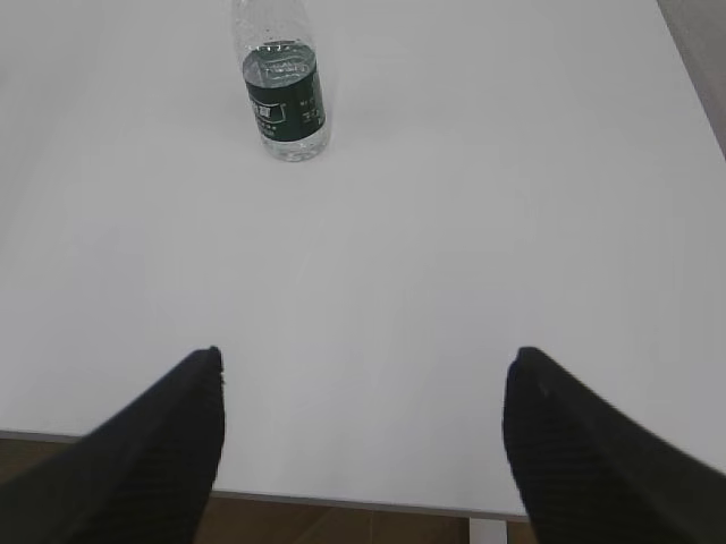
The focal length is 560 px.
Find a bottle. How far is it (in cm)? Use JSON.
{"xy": [273, 40], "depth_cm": 40.0}
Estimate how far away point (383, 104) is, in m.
0.53
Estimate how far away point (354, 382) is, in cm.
35.7
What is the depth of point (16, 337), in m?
0.39
